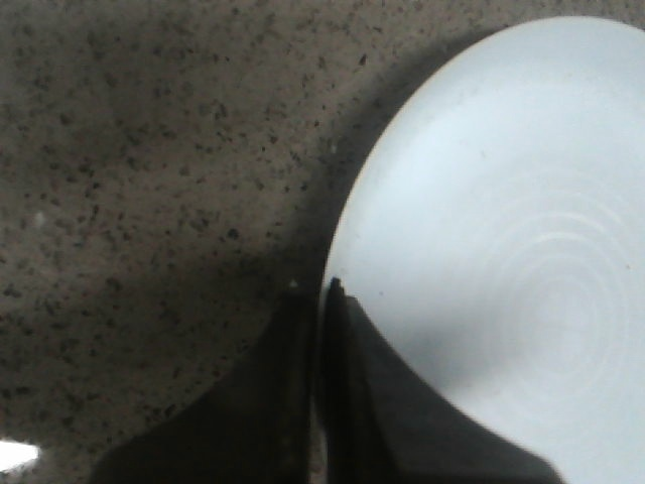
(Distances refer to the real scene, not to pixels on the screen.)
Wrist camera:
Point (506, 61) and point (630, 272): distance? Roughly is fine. 3 inches
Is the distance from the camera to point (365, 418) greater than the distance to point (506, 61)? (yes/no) No
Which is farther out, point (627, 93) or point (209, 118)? Point (627, 93)
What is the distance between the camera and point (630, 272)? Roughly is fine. 7 inches
